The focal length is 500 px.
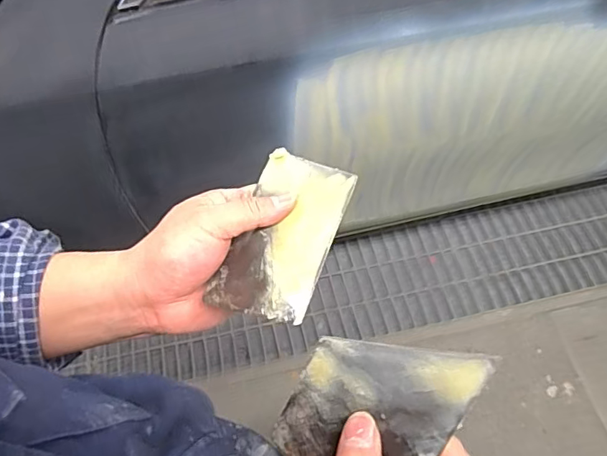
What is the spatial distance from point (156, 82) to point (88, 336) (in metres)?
0.487

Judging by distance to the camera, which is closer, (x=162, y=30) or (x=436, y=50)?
(x=162, y=30)

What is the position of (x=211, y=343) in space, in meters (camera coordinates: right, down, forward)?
(-0.267, 0.331, 1.424)

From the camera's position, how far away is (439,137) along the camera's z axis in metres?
0.925

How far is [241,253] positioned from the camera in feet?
1.054

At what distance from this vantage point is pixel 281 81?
757 millimetres

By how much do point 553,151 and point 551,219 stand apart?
0.607 m

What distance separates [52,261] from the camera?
33.1cm

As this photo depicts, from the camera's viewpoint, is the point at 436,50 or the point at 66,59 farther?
the point at 436,50

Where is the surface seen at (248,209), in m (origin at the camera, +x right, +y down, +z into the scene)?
(-0.035, -0.012, 0.309)

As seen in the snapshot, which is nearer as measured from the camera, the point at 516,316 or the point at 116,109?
the point at 116,109

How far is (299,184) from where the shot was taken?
33.3 cm

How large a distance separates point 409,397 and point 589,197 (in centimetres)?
168.1

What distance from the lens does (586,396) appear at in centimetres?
132.7

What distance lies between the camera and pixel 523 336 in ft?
4.638

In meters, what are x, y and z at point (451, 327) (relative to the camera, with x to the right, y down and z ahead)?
(0.409, 0.276, 1.405)

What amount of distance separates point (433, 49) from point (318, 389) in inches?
26.15

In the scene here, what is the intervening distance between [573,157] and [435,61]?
0.526 meters

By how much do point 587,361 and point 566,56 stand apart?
35.70 inches

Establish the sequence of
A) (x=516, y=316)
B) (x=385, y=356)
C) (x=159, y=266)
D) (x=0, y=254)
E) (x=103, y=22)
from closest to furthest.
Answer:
(x=385, y=356), (x=159, y=266), (x=0, y=254), (x=103, y=22), (x=516, y=316)

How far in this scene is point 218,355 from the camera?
4.649 feet

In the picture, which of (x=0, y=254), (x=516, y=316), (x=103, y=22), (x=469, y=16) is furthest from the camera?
(x=516, y=316)

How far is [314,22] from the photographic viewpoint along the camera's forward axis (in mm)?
720
